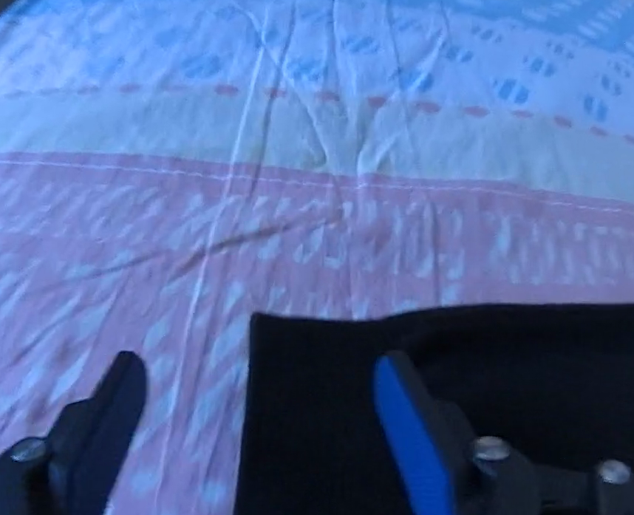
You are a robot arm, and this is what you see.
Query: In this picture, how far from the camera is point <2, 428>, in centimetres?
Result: 13.1
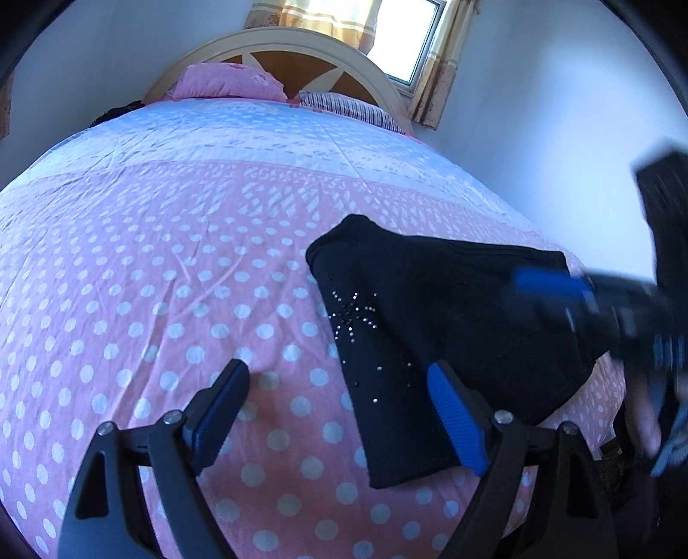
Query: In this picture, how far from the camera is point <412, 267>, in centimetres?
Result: 15.3
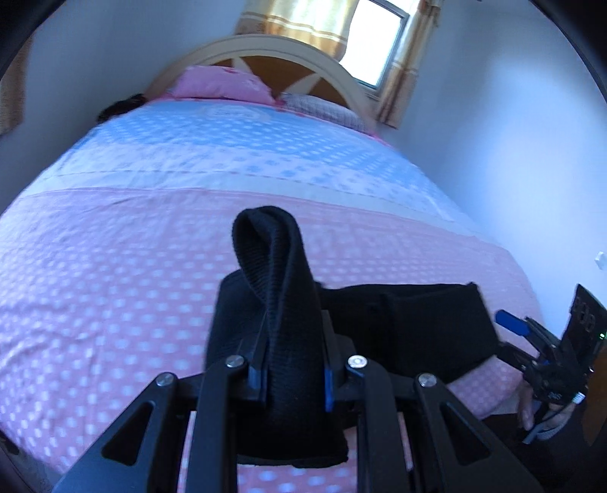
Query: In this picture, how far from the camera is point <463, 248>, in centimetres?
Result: 50.6
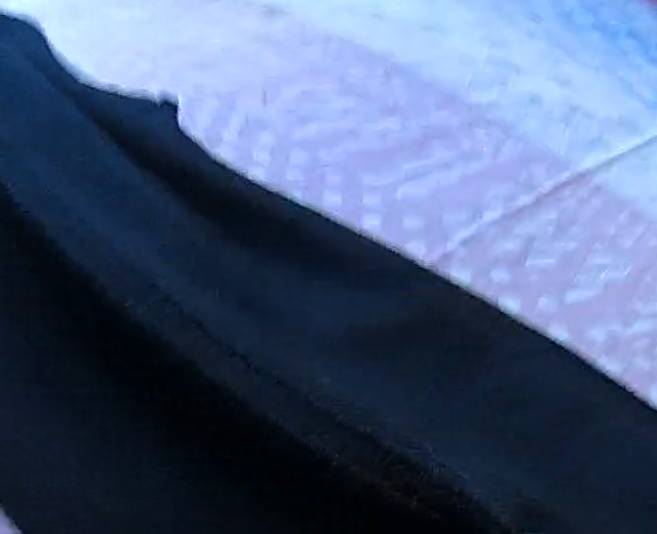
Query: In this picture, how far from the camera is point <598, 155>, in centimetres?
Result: 41.7
